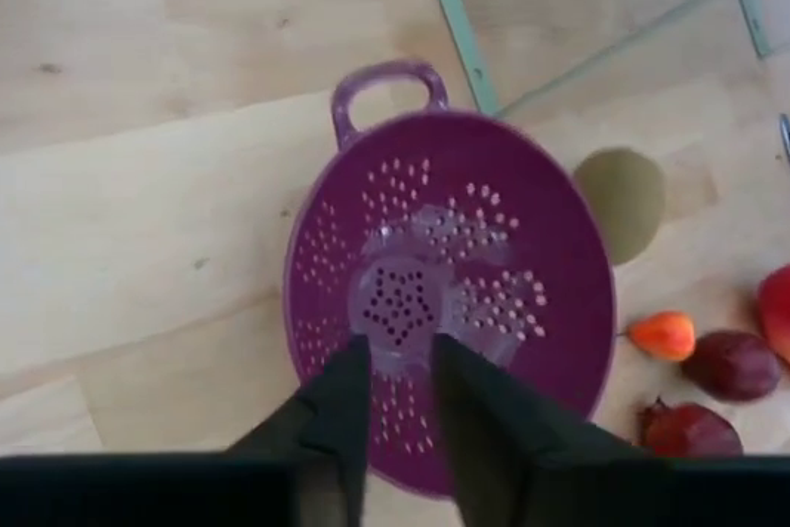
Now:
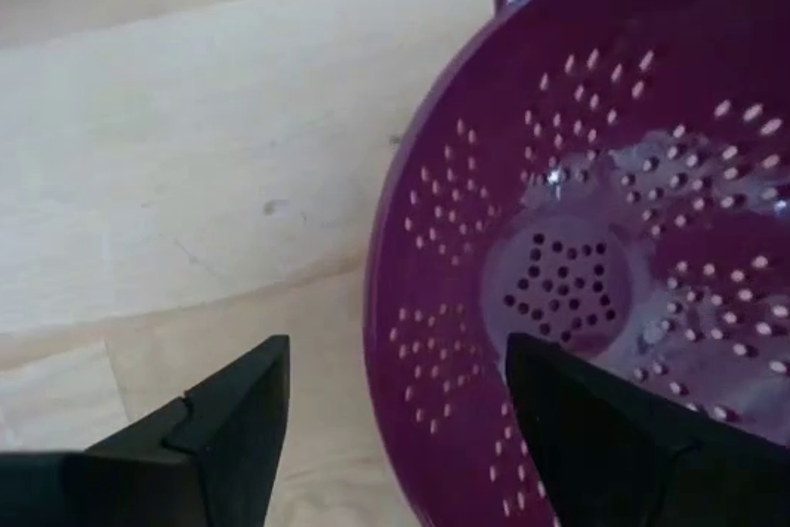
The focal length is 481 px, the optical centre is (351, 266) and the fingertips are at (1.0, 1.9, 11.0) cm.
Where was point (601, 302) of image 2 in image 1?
[423, 309]
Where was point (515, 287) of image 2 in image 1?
[369, 304]
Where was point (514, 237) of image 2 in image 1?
[365, 271]
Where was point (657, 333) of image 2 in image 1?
[459, 325]
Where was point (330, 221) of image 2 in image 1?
[243, 270]
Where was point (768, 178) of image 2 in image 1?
[500, 227]
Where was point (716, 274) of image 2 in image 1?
[486, 284]
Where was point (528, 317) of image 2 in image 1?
[380, 323]
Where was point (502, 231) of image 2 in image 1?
[357, 268]
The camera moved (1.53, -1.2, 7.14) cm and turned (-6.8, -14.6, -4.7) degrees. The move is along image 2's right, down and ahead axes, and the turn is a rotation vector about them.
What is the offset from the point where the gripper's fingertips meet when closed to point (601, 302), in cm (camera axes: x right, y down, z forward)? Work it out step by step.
Match in image 1: (423, 309)
Lens distortion: small
With the camera's turn undone = (423, 309) rotated by (6.8, 14.6, 4.7) degrees = (554, 264)
Shift in x = 554 − 601 = -47 px
Pixels from centre = 554 − 351 = 203 px
Depth = (focal length × move right − pixels from centre × move ahead) ÷ shift = (481 × 1.53 − 203 × 7.14) ÷ (-47) = (735.93 − 1449.42) ÷ (-47) = -713.49 ÷ (-47) = 15.2 cm
Right of the camera = (x − centre x) × depth ÷ focal length = (601 − 351) × 15.2 ÷ 481 = 7.9 cm
Down from the camera = (y − centre y) × depth ÷ focal length = (302 − 266) × 15.2 ÷ 481 = 1.1 cm
Offset = (right, down, depth) − fingertips = (7.9, 1.1, 15.2) − (1.0, 1.9, 11.0) = (6.9, -0.8, 4.2) cm
Between the fingers? no
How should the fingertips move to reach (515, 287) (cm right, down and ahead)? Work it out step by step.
Match in image 1: (369, 304)
Lens distortion: small
With the camera's turn undone = (369, 304) rotated by (6.8, 14.6, 4.7) degrees = (495, 254)
Shift in y = 254 − 287 = -33 px
Pixels from centre = 254 − 266 = -12 px
Depth = (focal length × move down − pixels from centre × move ahead) ÷ shift = (481 × (-1.2) − (-12) × 7.14) ÷ (-33) = (-577.2 − (-85.68)) ÷ (-33) = -491.52 ÷ (-33) = 14.9 cm
Right of the camera = (x − centre x) × depth ÷ focal length = (515 − 351) × 14.9 ÷ 481 = 5.1 cm
Down from the camera = (y − centre y) × depth ÷ focal length = (287 − 266) × 14.9 ÷ 481 = 0.7 cm
Offset = (right, down, depth) − fingertips = (5.1, 0.7, 14.9) − (1.0, 1.9, 11.0) = (4.1, -1.2, 3.9) cm
Between the fingers? no
